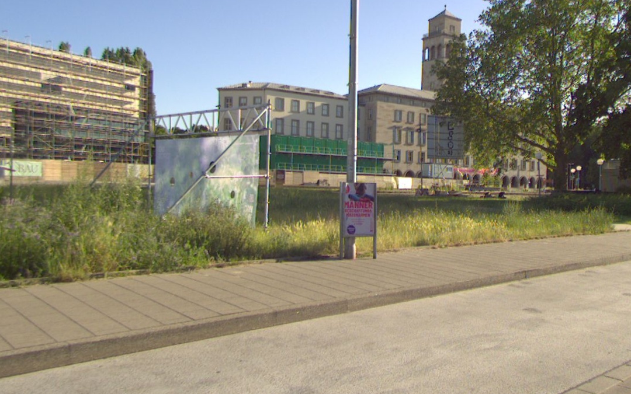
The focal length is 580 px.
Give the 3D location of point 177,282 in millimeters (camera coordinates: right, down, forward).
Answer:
(-1615, 974, 7037)

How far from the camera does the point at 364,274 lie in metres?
8.07

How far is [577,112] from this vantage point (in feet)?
130

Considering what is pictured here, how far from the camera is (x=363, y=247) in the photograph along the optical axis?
10405mm

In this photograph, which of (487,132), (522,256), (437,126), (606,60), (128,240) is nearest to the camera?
(128,240)

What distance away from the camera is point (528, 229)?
1458 cm

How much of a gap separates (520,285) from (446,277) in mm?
1267

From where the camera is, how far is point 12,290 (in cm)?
642

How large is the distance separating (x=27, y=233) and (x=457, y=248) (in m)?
7.42

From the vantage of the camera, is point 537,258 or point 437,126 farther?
point 437,126

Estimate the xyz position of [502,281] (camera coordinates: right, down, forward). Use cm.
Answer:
(285, 123, 860)

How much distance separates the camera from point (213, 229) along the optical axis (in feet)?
30.4

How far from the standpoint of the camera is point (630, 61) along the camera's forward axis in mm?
33081

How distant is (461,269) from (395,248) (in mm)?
2206

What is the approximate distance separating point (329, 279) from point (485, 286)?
2404 mm

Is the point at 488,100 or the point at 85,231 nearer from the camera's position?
the point at 85,231

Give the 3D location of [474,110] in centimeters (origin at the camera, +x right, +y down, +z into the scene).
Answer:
(1337, -704, 4768)

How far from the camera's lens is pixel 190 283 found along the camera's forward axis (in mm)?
6990

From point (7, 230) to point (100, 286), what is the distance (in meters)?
1.92

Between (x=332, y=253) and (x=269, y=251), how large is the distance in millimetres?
1085

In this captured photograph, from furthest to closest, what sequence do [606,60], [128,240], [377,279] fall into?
1. [606,60]
2. [128,240]
3. [377,279]

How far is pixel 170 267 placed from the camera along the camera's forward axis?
7935 mm

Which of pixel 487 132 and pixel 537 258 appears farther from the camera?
pixel 487 132
